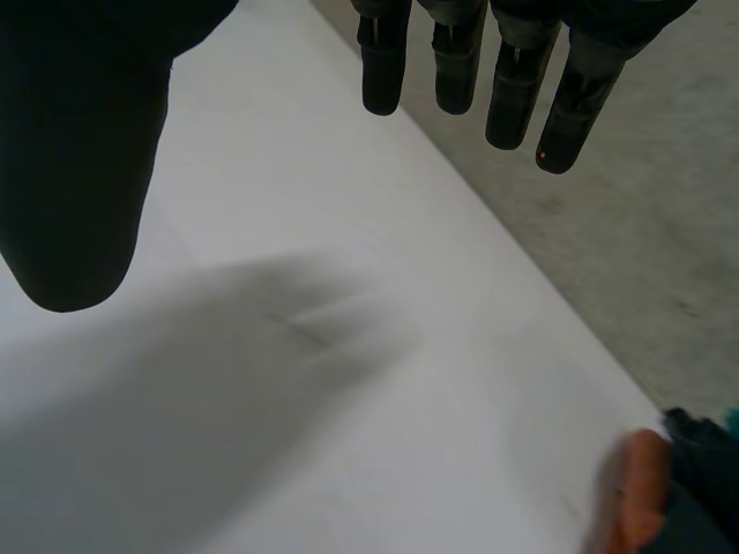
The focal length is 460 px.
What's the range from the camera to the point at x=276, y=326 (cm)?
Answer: 23 centimetres
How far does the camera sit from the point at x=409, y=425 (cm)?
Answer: 24 centimetres
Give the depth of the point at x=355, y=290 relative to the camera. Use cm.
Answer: 29 centimetres
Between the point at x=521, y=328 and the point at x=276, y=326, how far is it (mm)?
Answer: 296 millimetres
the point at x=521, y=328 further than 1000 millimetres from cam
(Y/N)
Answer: N
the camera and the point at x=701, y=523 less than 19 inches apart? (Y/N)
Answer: Y
